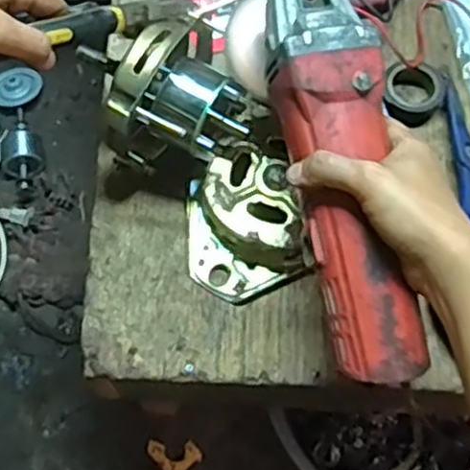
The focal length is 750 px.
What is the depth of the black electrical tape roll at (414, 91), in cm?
62.8
